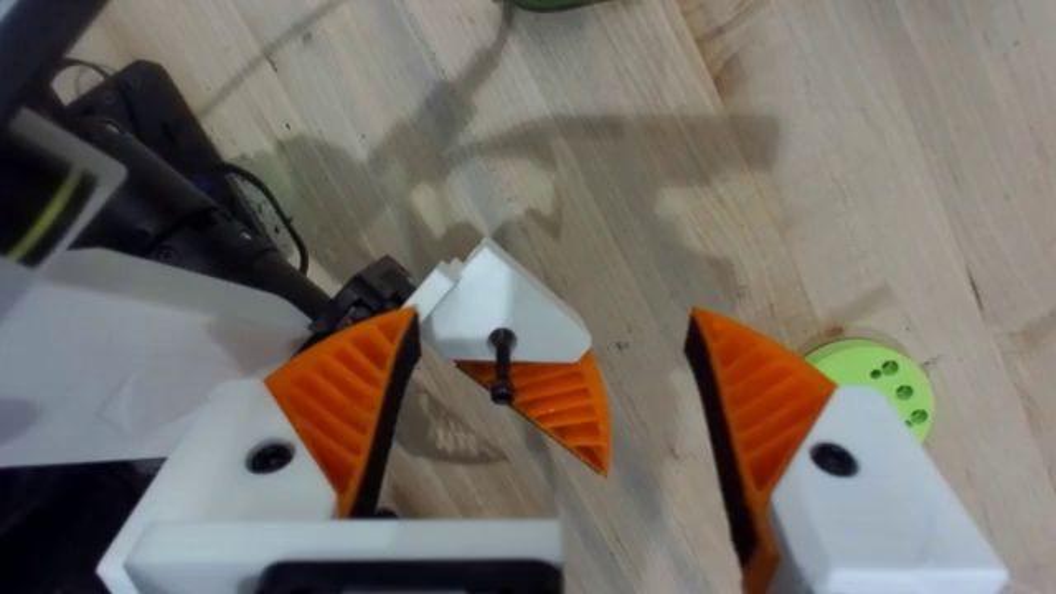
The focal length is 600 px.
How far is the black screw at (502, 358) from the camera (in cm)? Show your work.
True span ≈ 2.6 cm
Edge pixels: (502, 327), (502, 403)
Span in the image = 403 - 327 = 76 px
Depth = focal length × true span / span in the image = 600 × 2.6 / 76 = 20.5 cm
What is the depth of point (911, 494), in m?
0.106
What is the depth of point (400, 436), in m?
0.407
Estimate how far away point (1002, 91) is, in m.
0.340
